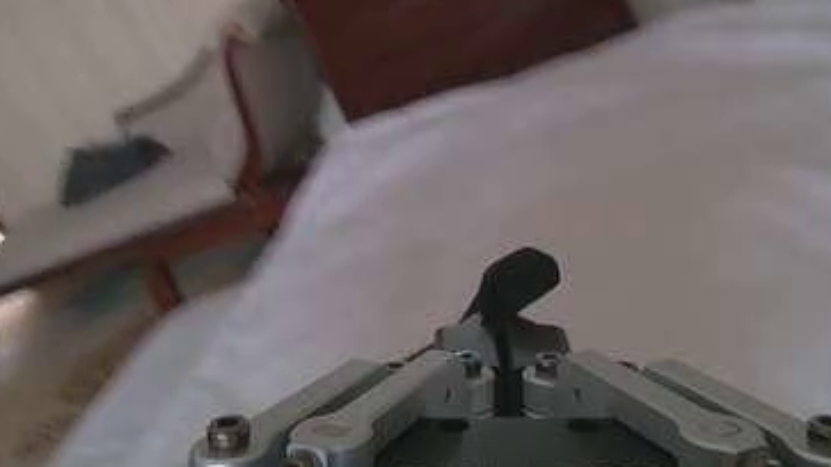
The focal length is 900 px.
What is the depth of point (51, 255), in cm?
350.2
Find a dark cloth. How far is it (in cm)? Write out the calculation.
Location: (99, 168)
Opposite edges: (63, 184), (153, 139)
Size in the image = √((153 − 63)² + (184 − 139)²) = 101 px
Physical size ≈ 41.7 cm
Distance = focal length × physical size ÷ size in the image = 900 × 41.7 ÷ 101 = 371.6 cm
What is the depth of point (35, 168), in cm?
431.9
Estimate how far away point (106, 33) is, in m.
4.00
